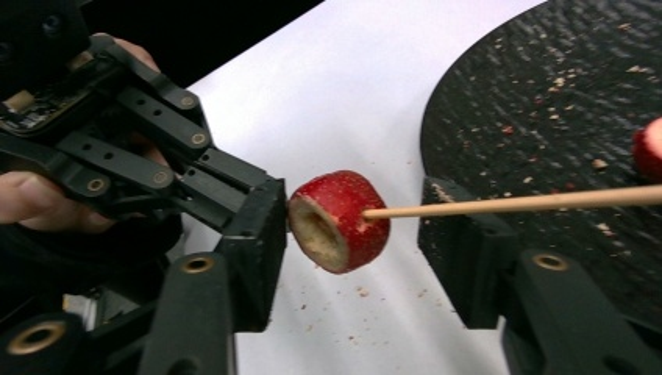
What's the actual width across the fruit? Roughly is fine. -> 26 mm
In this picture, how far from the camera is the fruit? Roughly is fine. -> 84 mm
